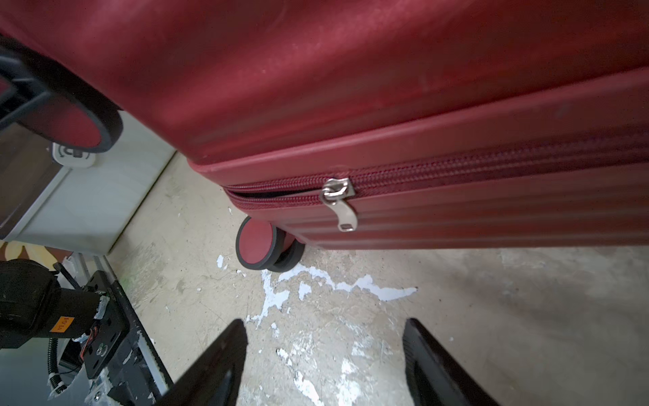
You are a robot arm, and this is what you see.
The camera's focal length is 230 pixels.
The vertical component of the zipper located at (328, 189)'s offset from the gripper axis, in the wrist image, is 45 millimetres up.
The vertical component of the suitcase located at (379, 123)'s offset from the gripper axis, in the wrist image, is 76 millimetres up.
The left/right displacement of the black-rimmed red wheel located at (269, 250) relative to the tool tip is 48 millimetres left.
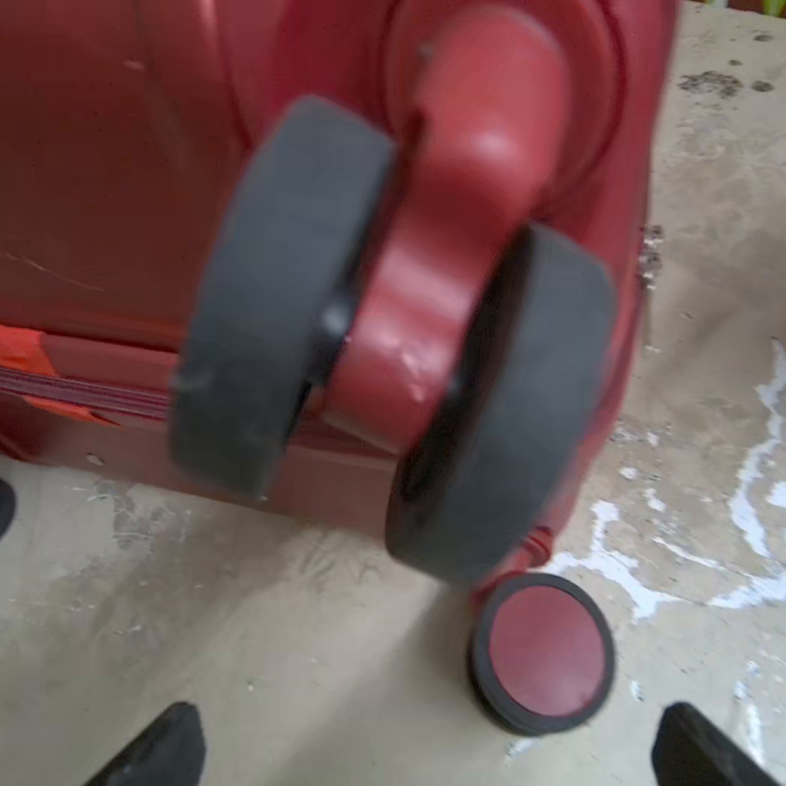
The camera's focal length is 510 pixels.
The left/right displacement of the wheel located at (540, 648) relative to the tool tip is 43 millimetres right.
